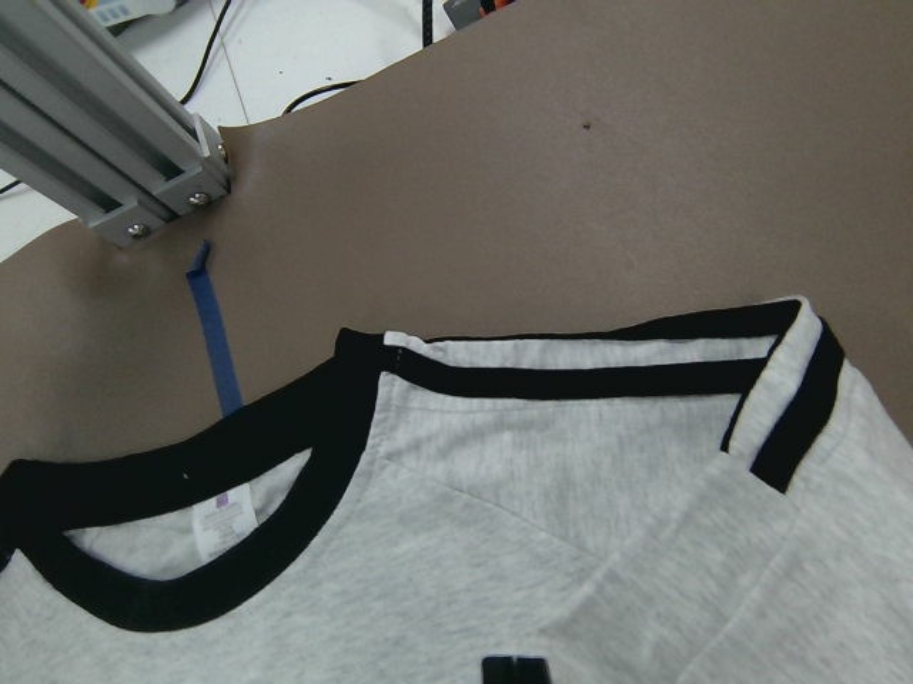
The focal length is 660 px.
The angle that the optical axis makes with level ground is 68 degrees.
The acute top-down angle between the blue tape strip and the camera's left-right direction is 73 degrees.
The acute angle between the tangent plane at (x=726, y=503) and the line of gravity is 81 degrees.
